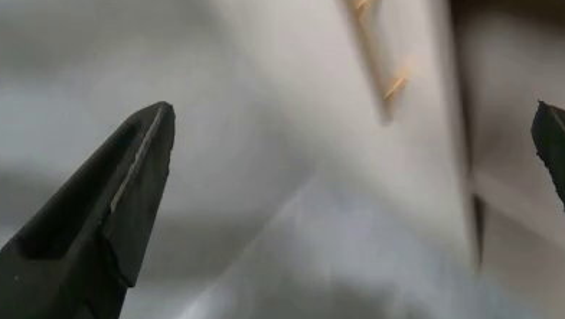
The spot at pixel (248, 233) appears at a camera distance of 42.0 inches.
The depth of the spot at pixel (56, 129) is 27.5 inches.
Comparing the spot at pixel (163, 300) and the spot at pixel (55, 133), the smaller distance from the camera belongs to the spot at pixel (55, 133).
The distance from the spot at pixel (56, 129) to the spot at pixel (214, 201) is 13.5 inches.
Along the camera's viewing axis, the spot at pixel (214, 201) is 37.7 inches out.
